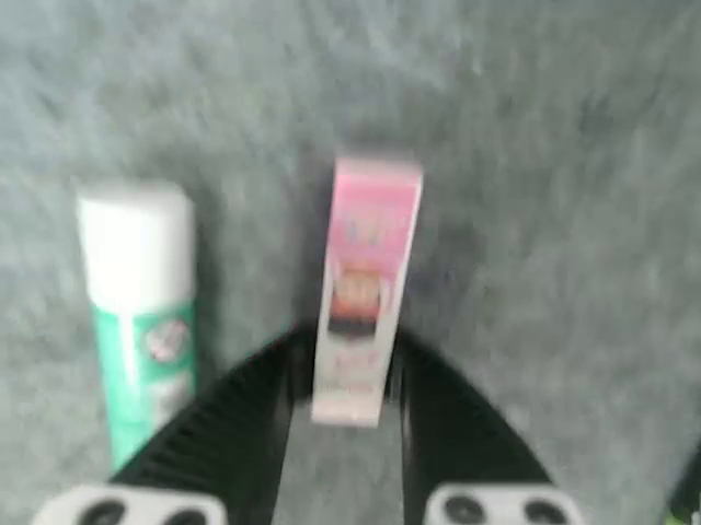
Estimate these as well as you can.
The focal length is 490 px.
Input: Please report the distance between the lens and the spot at pixel (127, 141). (Unit: millimeters) Format: JSON
Output: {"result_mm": 102}
Input: Depth-wise, which is further back, the spot at pixel (544, 63) or the spot at pixel (68, 322)? Format: JSON
Output: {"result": "spot at pixel (68, 322)"}
Input: Check whether the distance from the camera to the spot at pixel (358, 378) is below 50 mm. Format: JSON
Output: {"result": false}
